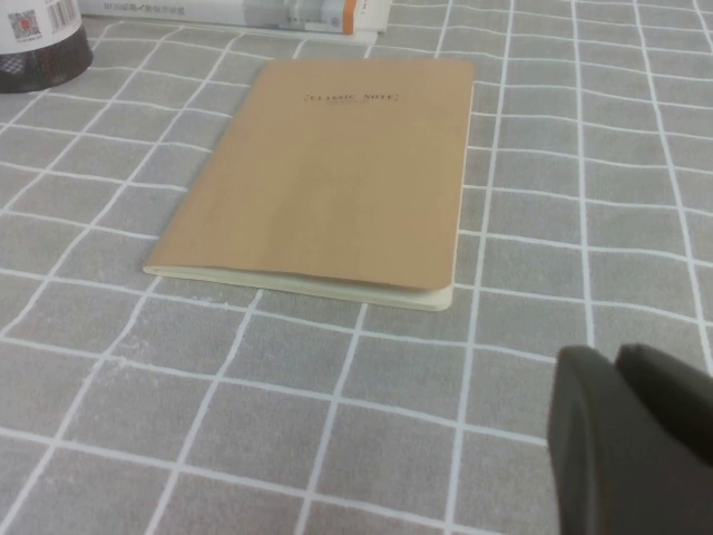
Taking 30 centimeters as the threshold, is the point at (x=345, y=149) beyond it from the camera? (Y/N)
Y
In this picture, how far from the camera is the point at (x=499, y=406)?
Approximately 25.9 centimeters
Let me know the depth of the point at (x=545, y=71).
Approximately 46.0 centimeters
Between the point at (x=238, y=245) and the point at (x=488, y=482), what's closest to the camera?
The point at (x=488, y=482)
Would you say the point at (x=99, y=388) sits under 49 centimeters away from the camera? (Y/N)
Y
